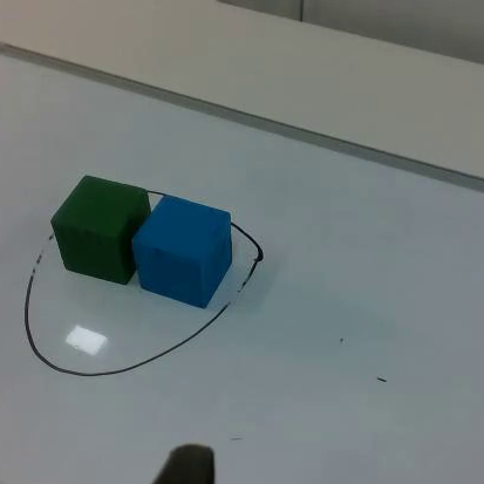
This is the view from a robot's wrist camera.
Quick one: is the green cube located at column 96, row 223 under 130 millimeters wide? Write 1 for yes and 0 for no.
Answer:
1
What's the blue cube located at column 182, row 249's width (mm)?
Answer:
70
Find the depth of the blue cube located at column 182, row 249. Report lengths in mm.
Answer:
454
